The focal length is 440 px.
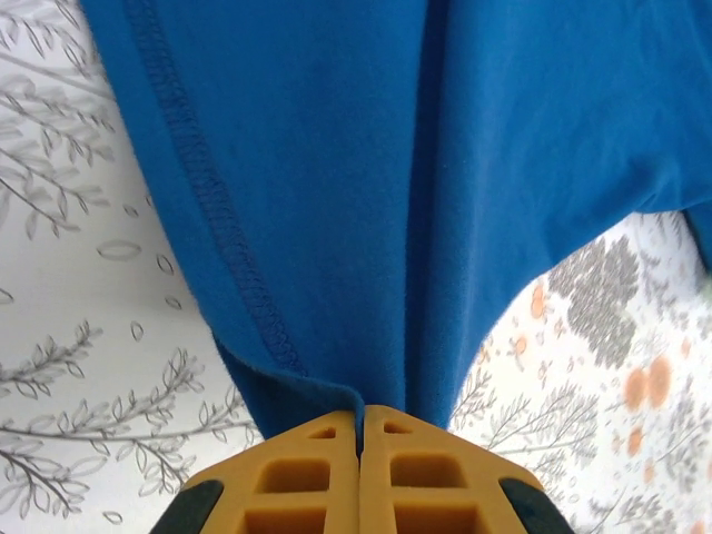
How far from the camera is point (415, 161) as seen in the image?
0.582 feet

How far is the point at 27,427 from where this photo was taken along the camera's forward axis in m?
0.11

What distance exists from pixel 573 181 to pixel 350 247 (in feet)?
0.58

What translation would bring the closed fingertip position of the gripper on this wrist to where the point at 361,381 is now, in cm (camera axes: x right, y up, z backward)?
(0.1, -0.1, -4.4)

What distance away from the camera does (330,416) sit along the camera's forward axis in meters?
0.09

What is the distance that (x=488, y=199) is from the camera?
215mm

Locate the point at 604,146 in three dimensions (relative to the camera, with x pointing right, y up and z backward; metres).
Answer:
(0.163, 0.078, -0.279)

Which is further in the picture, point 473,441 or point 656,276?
point 656,276

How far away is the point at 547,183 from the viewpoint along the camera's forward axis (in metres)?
0.25

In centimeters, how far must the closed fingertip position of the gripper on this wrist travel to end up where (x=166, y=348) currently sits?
7.1

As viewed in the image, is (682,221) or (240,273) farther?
(682,221)

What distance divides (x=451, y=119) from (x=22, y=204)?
154mm

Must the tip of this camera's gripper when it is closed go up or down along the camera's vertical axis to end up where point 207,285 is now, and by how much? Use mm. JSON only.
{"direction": "up", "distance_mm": 29}

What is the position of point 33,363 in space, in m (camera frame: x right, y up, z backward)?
(-0.083, -0.025, -0.114)

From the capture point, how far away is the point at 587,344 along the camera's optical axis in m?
0.28

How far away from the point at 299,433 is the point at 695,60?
411mm

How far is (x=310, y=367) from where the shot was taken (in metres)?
0.14

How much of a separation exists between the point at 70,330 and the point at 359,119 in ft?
0.38

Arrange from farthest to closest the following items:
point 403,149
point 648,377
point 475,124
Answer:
point 648,377 → point 475,124 → point 403,149

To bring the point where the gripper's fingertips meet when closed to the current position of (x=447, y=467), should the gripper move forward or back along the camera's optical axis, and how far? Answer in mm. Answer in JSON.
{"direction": "back", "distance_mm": 23}

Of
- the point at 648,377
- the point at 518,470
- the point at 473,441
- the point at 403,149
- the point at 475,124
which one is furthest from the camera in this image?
the point at 648,377

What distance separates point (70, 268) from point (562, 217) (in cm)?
24.3

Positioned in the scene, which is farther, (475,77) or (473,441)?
(473,441)

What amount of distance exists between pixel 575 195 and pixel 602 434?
0.16 m

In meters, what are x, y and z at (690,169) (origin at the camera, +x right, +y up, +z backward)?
(0.252, 0.072, -0.322)

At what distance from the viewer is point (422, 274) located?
0.560 ft

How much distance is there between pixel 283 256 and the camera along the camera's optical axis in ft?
0.47
